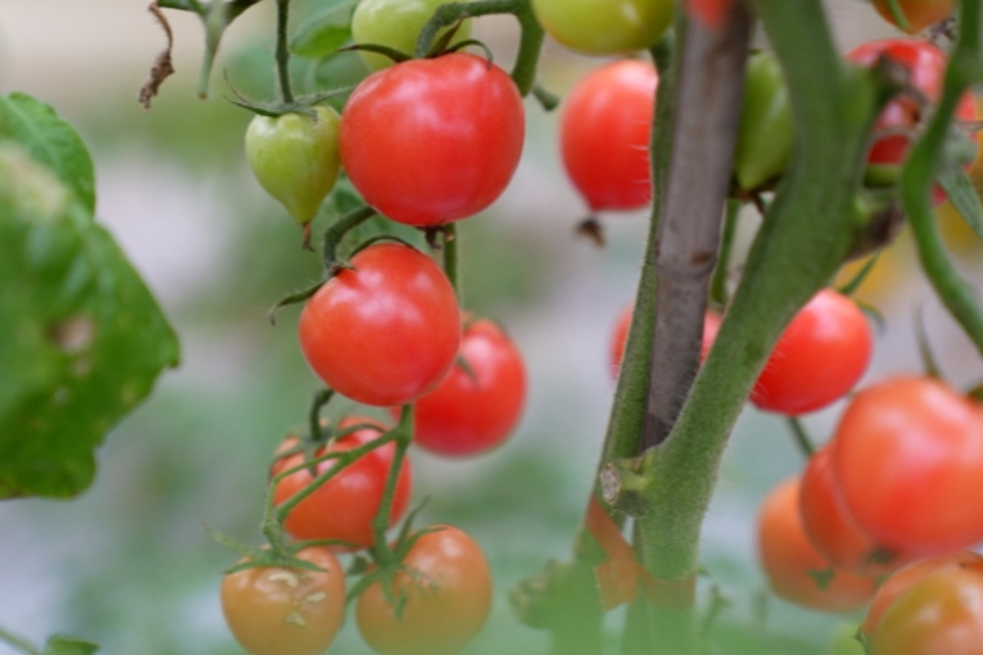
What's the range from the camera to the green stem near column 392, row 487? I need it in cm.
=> ~32.0 centimetres
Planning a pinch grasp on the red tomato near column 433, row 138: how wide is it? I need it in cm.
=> ~3.3 centimetres
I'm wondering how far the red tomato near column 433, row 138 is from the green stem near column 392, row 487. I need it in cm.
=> ~8.4 centimetres
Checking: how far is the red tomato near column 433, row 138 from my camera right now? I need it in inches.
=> ~10.6 inches
